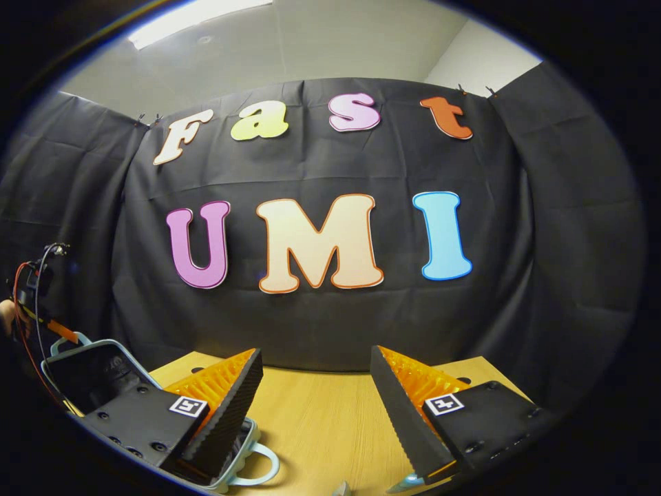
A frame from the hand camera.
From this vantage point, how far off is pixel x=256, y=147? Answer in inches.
26.1 in

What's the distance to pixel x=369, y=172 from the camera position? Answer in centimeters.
64.7 cm

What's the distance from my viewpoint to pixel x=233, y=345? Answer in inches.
24.4 in

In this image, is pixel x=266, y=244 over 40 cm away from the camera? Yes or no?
yes

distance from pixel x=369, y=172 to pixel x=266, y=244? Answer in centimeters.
40.0 cm

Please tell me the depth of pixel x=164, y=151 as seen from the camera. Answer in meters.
0.675 m

